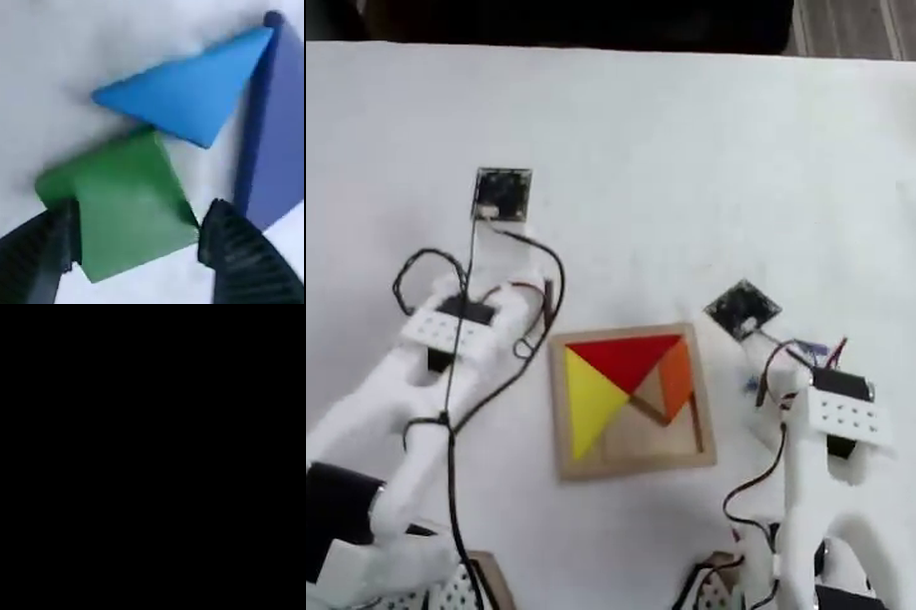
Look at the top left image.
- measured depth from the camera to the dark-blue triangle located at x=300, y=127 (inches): 4.9
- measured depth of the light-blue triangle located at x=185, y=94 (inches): 4.3
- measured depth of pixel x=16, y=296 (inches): 3.5
